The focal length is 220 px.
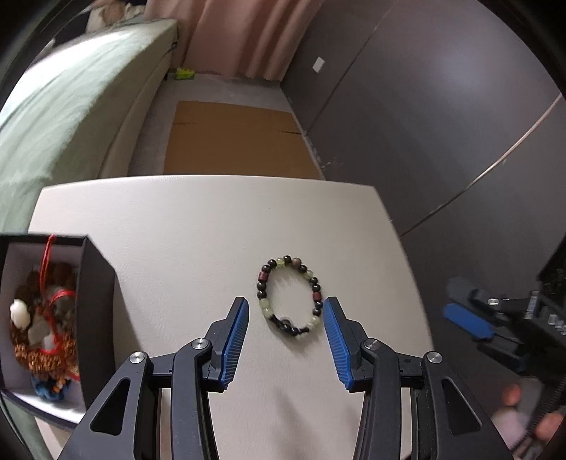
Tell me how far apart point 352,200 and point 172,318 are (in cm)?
23.6

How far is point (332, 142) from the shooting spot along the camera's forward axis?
2.903 feet

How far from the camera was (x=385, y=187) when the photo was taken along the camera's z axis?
65.9 centimetres

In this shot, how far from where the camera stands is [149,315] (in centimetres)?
13.1

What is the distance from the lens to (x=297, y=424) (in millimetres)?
130

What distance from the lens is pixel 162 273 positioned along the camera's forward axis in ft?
0.487

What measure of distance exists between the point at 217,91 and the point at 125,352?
4.520 feet

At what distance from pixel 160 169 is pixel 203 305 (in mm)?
733

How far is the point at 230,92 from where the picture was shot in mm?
1052

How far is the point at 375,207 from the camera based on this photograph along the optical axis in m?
0.274

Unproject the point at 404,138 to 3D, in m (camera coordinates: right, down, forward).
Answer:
(0.381, -0.340, 0.556)

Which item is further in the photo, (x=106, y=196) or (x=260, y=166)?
(x=260, y=166)

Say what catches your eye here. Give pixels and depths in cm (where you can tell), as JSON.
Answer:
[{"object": "white desk", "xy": [176, 230], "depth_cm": 16.7}, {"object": "black box", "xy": [92, 311]}]

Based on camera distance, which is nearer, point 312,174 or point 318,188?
point 318,188

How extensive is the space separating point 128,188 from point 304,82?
1.267 m

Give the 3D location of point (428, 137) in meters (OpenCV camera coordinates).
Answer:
(0.420, -0.316, 0.478)

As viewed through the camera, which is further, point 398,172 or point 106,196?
point 398,172

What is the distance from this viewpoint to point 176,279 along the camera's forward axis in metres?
0.151
